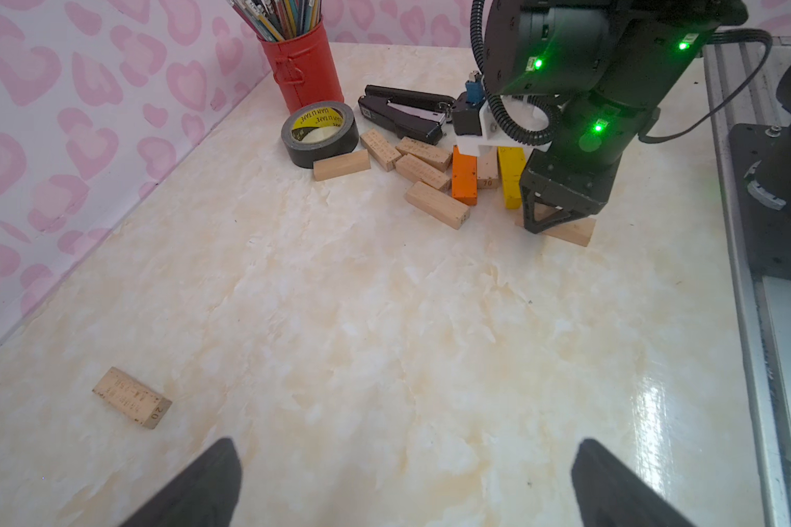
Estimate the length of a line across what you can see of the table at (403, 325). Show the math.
Actual size ≈ 72.3 cm
Edges: (24, 325), (736, 325)
Apparent size = 736 - 24 = 712 px
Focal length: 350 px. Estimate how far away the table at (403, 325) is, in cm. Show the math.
Depth = focal length × actual size / apparent size = 350 × 72.3 / 712 = 35.5 cm
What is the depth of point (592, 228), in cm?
35.6
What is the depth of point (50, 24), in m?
0.403
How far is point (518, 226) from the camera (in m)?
0.380
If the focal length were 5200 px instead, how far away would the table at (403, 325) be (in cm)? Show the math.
Depth = focal length × actual size / apparent size = 5200 × 72.3 / 712 = 528.0 cm
